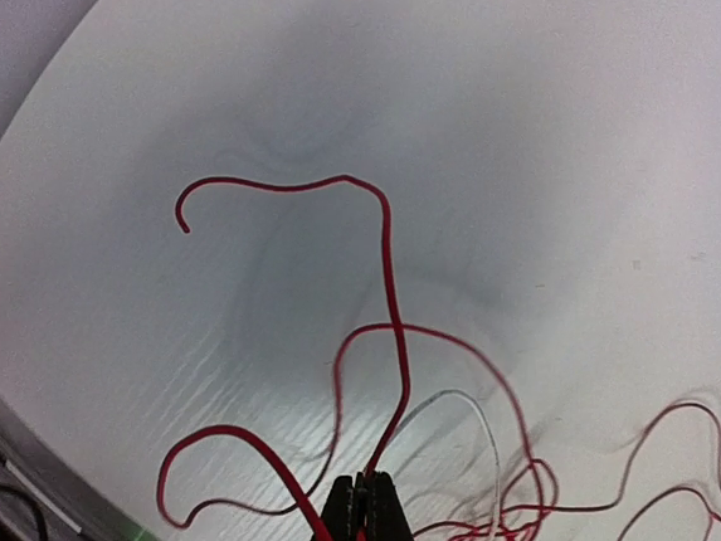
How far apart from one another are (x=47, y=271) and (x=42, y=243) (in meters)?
0.01

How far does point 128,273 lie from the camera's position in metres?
0.15

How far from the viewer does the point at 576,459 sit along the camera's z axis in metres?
0.16

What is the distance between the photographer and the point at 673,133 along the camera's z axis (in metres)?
0.15

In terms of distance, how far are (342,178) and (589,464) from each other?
0.16 m

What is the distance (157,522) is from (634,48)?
0.31 metres

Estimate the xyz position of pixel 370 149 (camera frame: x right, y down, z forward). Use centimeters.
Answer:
(0.4, -4.4, 15.3)

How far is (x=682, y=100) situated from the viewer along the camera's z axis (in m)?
0.15

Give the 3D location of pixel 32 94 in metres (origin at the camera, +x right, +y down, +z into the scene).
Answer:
(-0.153, -0.082, 0.147)

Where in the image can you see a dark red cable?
(391, 288)

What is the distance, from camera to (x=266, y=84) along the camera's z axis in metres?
0.15

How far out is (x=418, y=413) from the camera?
0.517ft

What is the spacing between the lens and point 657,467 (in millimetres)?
163

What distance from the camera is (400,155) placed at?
153mm
